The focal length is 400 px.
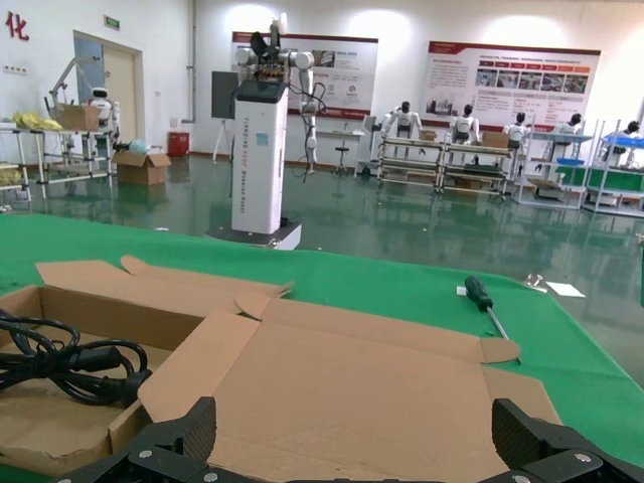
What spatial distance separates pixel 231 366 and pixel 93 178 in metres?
5.698

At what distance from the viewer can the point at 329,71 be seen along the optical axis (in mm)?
6531

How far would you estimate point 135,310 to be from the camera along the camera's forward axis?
456mm

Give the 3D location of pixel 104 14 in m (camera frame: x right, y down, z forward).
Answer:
(-3.064, -3.194, 5.426)

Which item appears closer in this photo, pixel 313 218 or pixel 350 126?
pixel 313 218

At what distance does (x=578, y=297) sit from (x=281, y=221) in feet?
7.289

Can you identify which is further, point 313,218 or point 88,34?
point 88,34

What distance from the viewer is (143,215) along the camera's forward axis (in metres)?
3.835

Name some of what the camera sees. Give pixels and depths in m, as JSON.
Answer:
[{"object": "upright lid", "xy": [351, 381], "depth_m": 0.348}]

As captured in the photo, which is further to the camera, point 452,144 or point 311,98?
point 452,144

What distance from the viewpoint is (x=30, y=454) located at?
26.2 centimetres

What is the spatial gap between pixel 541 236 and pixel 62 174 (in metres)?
5.605

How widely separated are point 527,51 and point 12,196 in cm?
696.3

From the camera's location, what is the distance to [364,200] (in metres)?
5.124

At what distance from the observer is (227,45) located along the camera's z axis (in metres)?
6.715

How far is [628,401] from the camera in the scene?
43.8 cm

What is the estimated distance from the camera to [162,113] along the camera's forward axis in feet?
21.475

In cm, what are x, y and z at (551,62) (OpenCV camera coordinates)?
(341.7, -271.7, 585.1)
